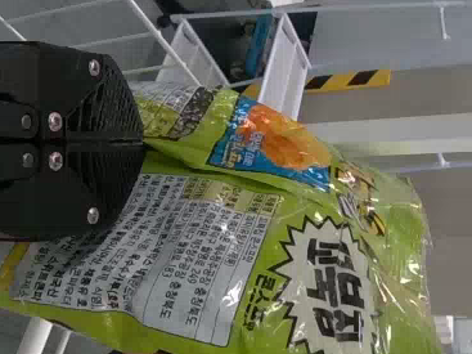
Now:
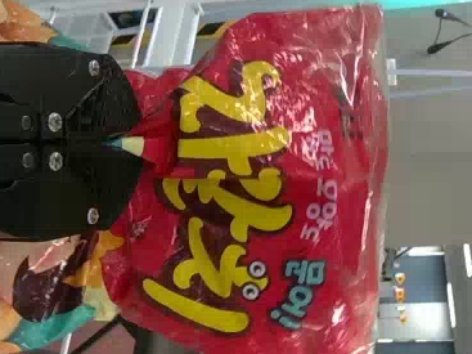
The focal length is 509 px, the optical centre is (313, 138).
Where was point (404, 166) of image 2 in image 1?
out of view
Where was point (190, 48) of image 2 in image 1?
[298, 103]
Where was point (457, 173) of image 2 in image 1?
out of view
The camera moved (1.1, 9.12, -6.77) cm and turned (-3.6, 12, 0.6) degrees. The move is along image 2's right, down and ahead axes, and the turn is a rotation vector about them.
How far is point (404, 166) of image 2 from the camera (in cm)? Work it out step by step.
Same point in image 1: out of view, so can't triangulate
Estimated depth ~ 165.3 cm
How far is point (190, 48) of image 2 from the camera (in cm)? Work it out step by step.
Same point in image 1: (298, 103)
Lens distortion: small
Corrected for the turn = (298, 103) rotated by (3.6, -12, -0.6) degrees = (188, 70)
Parallax in y = 70 - 48 = 22 px
Pixels from centre = 70 - 138 = -68 px
Depth = (focal length * move down - pixels from centre * move ahead) / parallax = (509 * 9.12 - (-68) * (-6.77)) / 22 = (4642.08 - 460.36) / 22 = 4181.72 / 22 = 190.1 cm
